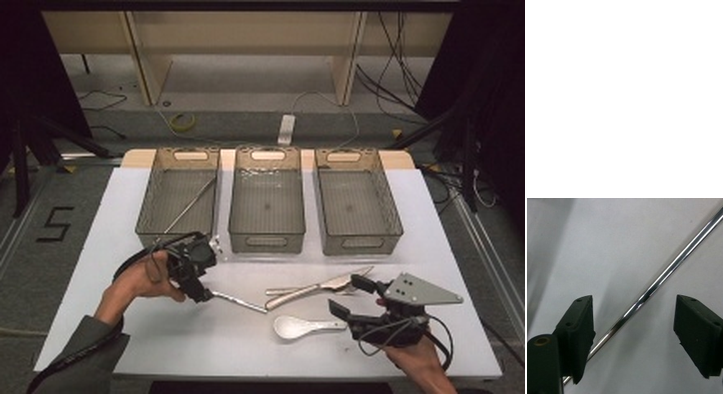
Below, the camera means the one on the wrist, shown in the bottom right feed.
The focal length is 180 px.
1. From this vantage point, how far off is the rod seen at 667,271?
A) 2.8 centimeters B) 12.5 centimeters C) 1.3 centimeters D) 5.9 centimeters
B) 12.5 centimeters
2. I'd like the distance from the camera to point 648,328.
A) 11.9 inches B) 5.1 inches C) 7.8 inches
B) 5.1 inches
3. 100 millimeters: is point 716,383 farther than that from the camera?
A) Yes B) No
A) Yes
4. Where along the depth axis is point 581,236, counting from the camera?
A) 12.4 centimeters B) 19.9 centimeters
A) 12.4 centimeters
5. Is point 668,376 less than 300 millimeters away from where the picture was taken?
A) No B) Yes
B) Yes
